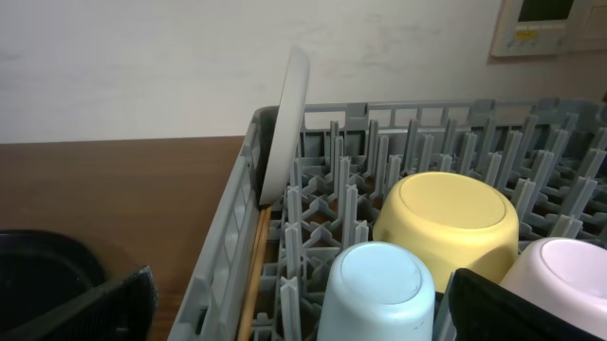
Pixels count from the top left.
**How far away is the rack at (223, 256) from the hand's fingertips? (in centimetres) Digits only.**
14.4

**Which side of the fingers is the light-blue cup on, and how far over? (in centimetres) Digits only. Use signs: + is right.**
4.1

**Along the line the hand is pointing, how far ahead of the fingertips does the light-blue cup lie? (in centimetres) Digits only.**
4.8

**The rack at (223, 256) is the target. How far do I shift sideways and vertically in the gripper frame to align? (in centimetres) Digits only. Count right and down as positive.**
[-5.7, 8.0]

